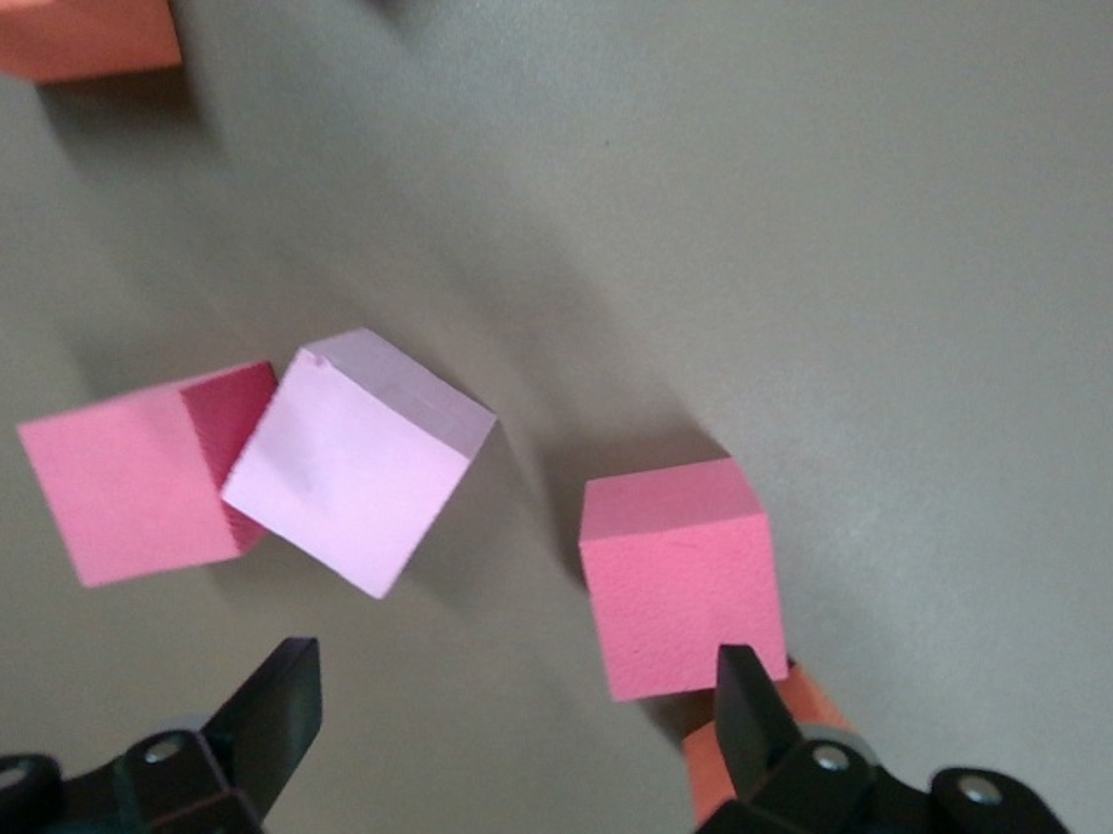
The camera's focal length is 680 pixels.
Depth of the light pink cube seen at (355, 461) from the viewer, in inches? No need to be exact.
8 inches
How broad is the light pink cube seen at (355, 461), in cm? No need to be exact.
6 centimetres
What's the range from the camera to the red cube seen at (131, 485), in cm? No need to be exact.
22 centimetres
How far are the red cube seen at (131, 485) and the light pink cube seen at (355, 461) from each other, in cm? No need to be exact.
8 centimetres
